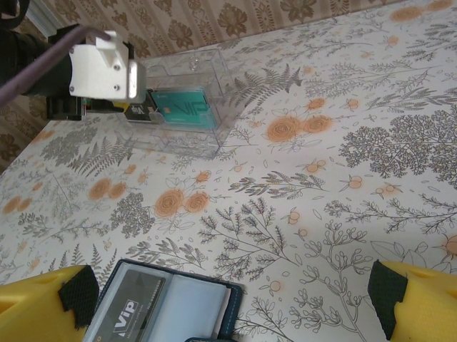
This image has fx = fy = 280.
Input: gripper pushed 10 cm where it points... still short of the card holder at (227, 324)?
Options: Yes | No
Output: No
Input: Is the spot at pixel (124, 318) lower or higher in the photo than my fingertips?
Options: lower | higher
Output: lower
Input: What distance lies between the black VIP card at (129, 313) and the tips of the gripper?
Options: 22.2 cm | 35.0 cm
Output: 22.2 cm
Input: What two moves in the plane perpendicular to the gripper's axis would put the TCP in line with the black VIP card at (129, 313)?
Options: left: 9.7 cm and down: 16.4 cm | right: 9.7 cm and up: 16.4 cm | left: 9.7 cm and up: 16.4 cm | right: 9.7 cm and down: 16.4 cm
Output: left: 9.7 cm and down: 16.4 cm
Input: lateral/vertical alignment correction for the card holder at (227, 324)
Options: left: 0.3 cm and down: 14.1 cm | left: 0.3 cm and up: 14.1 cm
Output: left: 0.3 cm and down: 14.1 cm
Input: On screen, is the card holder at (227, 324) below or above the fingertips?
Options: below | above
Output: below
